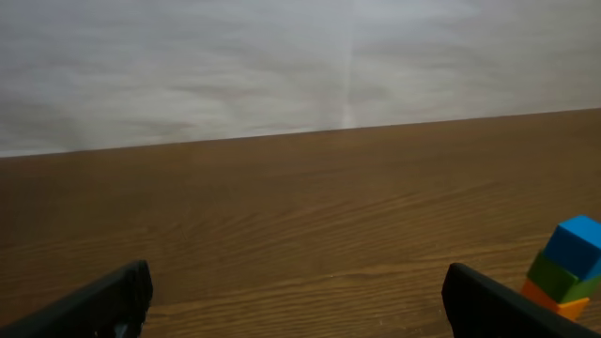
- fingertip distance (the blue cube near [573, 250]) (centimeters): 22.4
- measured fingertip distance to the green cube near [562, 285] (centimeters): 23.1
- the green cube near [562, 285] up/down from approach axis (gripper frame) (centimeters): 9.6 down
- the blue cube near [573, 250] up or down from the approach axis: down
